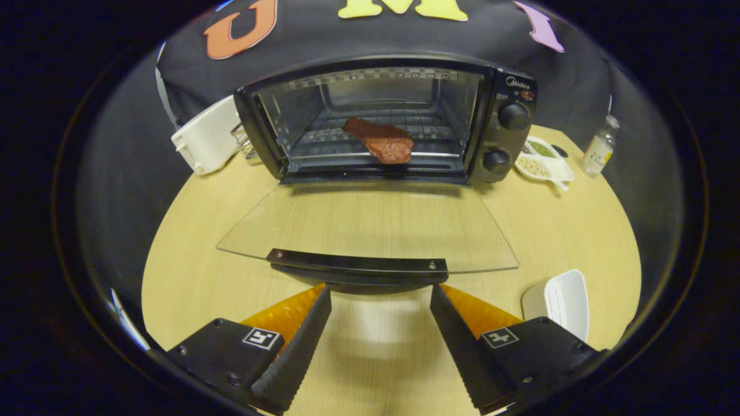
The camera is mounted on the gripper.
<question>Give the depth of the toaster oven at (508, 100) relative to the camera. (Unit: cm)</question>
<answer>That's 14.1 cm.</answer>
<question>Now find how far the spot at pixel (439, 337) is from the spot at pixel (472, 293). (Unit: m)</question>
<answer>roughly 0.062 m</answer>
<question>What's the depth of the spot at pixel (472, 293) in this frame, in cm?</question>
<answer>Roughly 17.1 cm.</answer>
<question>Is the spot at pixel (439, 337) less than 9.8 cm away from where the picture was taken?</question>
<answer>No</answer>
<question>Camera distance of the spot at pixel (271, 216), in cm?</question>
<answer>The spot at pixel (271, 216) sits about 27.6 cm away.</answer>
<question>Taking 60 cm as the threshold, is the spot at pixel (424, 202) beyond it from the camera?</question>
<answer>No</answer>
